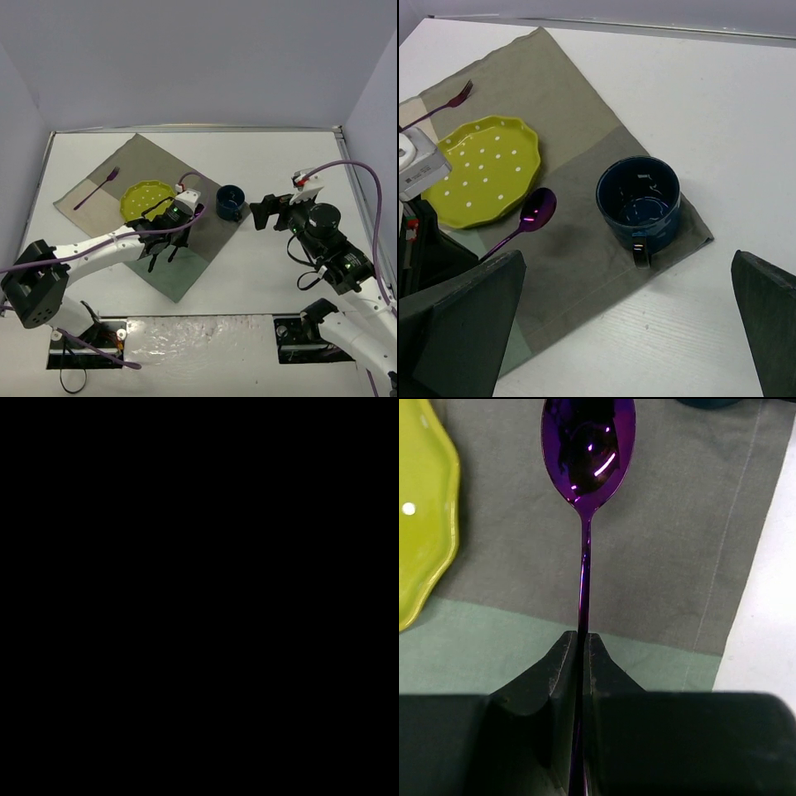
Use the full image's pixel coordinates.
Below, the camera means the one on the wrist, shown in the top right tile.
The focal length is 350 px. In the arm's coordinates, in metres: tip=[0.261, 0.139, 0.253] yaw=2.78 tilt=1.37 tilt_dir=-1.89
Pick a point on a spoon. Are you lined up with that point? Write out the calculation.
Spoon: at (527, 219)
Going straight down, the gripper lands at: (668, 343)
Offset right in the image ~ -0.141 m
Offset up in the image ~ 0.120 m
Image right, in the arm's axes = (cos(yaw), sin(yaw)) = (cos(2.78), sin(2.78)) = (-0.935, 0.354)
Image up, in the arm's axes = (-sin(yaw), cos(yaw)) = (-0.354, -0.935)
Move = offset right * image right + offset up * image up = -0.141 * (-0.935, 0.354) + 0.120 * (-0.354, -0.935) = (0.089, -0.162) m
New position = tip + move = (0.261, 0.139) + (0.089, -0.162) = (0.350, -0.023) m
Length of the move = sqrt(0.089**2 + (-0.162)**2) = 0.185 m
Lined up (within 0.02 m)? 0.185 >= 0.02, so no
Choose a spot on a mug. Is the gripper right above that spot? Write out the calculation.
Mug: at (637, 206)
Going straight down, the gripper lands at: (668, 343)
Offset right in the image ~ -0.030 m
Offset up in the image ~ 0.165 m
Image right, in the arm's axes = (cos(yaw), sin(yaw)) = (cos(2.78), sin(2.78)) = (-0.935, 0.354)
Image up, in the arm's axes = (-sin(yaw), cos(yaw)) = (-0.354, -0.935)
Move = offset right * image right + offset up * image up = -0.030 * (-0.935, 0.354) + 0.165 * (-0.354, -0.935) = (-0.030, -0.165) m
New position = tip + move = (0.261, 0.139) + (-0.030, -0.165) = (0.231, -0.026) m
Length of the move = sqrt((-0.030)**2 + (-0.165)**2) = 0.168 m
Lined up (within 0.02 m)? 0.168 >= 0.02, so no
